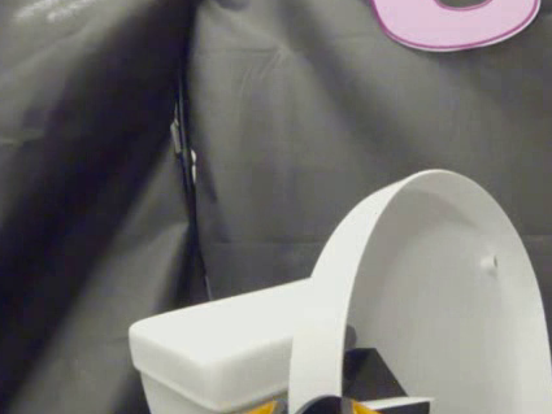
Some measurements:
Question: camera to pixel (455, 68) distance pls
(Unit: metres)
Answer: Roughly 0.565 metres from the viewpoint.

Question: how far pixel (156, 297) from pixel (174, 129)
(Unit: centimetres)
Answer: I'd say 33.9 centimetres.

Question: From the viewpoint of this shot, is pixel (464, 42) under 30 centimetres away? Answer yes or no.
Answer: No

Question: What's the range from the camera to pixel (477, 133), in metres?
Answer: The camera is 0.555 metres from pixel (477, 133).

